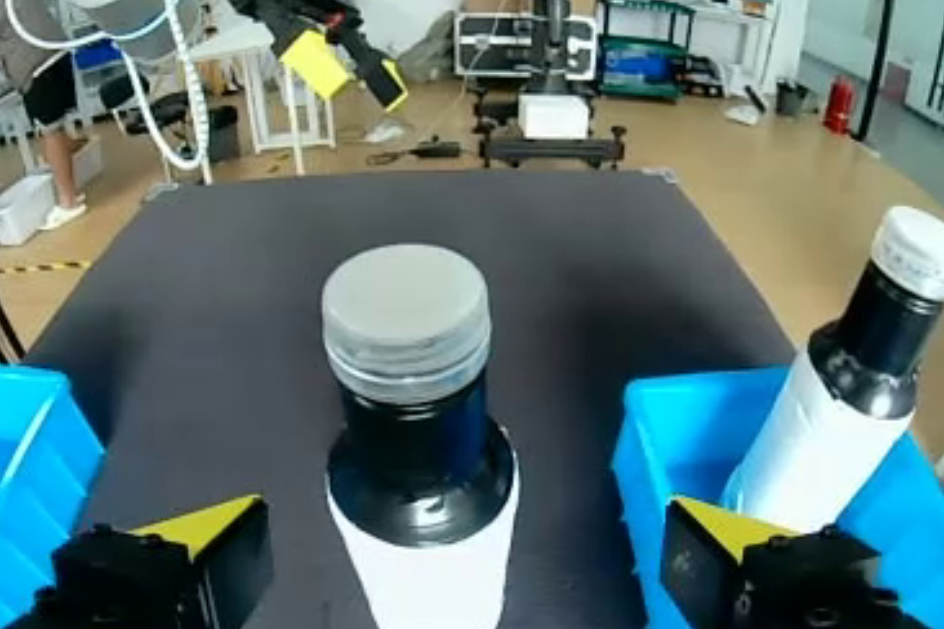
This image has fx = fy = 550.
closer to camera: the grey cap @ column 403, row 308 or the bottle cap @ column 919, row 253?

Between the bottle cap @ column 919, row 253 and the grey cap @ column 403, row 308, the nearer to the camera turns out to be the grey cap.

